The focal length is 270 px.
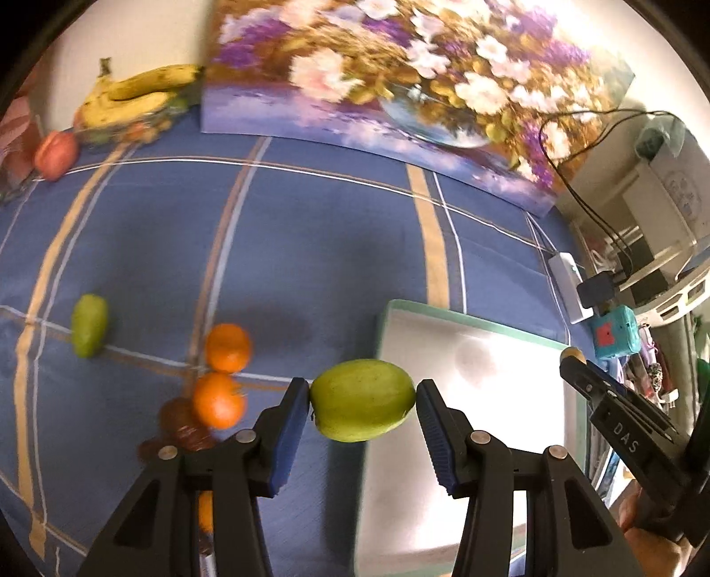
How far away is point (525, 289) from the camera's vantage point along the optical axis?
0.312 m

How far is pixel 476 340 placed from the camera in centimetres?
25.6

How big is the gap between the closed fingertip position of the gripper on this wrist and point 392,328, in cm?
10.6

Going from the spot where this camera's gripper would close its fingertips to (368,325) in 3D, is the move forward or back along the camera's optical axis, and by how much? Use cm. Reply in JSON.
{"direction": "forward", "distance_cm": 9.9}

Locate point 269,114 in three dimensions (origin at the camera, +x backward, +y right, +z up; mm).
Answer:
(-259, -111, 245)

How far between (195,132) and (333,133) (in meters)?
0.192

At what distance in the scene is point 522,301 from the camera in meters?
0.300

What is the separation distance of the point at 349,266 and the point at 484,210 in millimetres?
244

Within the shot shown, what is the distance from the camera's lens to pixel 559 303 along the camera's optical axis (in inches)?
13.21

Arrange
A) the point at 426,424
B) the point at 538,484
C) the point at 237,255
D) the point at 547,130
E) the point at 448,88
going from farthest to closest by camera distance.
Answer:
the point at 547,130
the point at 448,88
the point at 237,255
the point at 426,424
the point at 538,484

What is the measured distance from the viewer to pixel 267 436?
73 millimetres

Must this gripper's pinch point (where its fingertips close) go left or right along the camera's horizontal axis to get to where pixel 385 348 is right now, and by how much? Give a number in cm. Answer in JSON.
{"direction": "right", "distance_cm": 2.2}

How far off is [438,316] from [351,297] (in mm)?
77

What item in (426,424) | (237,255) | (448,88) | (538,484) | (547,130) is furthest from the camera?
(547,130)

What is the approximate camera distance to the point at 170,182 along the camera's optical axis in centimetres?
22.0

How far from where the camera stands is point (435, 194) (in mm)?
323

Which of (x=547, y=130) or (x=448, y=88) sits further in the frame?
(x=547, y=130)

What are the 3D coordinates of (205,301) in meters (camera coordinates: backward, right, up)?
(-0.195, -0.124, 0.009)

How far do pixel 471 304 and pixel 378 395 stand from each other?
0.202 meters

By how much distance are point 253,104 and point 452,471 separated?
382 mm

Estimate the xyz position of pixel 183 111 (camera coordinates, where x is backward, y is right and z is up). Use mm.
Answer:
(-247, -251, 286)

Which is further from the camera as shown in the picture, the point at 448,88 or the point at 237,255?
the point at 448,88

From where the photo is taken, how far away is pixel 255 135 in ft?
0.919

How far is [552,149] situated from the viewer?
0.289 metres

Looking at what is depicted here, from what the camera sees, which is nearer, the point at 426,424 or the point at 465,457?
the point at 465,457

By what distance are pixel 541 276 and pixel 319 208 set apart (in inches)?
12.88

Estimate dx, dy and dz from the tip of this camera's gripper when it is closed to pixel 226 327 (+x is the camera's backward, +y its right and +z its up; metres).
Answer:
(-0.041, -0.091, 0.024)
